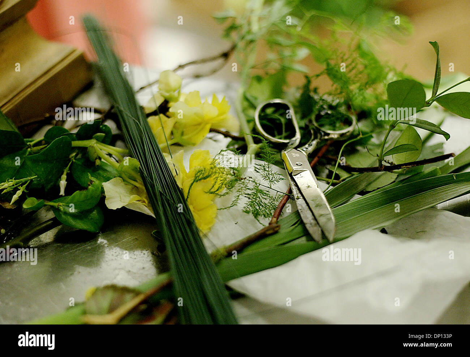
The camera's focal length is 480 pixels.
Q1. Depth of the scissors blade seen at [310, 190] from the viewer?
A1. 0.440 m.

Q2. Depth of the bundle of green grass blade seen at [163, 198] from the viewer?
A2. 0.426 m.

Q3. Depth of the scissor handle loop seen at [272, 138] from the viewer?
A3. 0.489 m.

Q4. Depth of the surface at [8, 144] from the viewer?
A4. 0.441 m.

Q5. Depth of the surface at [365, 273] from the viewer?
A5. 0.393 m.

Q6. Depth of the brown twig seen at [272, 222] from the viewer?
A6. 0.427 m.

